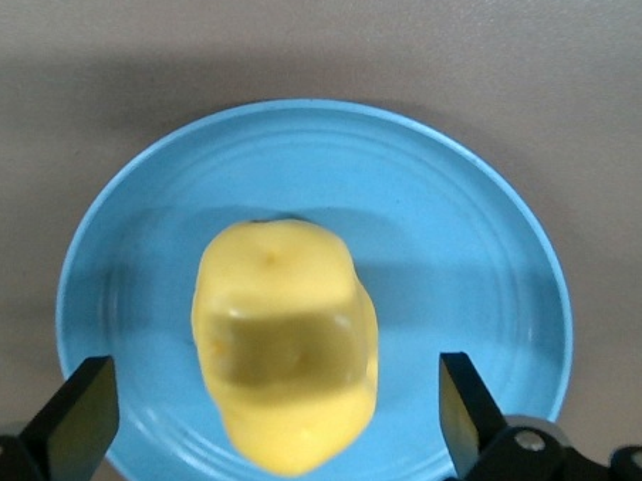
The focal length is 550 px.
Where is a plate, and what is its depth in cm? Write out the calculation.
Position in the image: (456, 263)
Opposite edges: (58, 305), (568, 305)
Size in pixels = 568 − 58 = 510 px
Physical size ≈ 18.9 cm
Depth = focal length × physical size / size in pixels = 550 × 18.9 / 510 = 20.4 cm
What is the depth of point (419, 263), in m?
0.211
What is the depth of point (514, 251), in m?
0.199
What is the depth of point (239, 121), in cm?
19.3
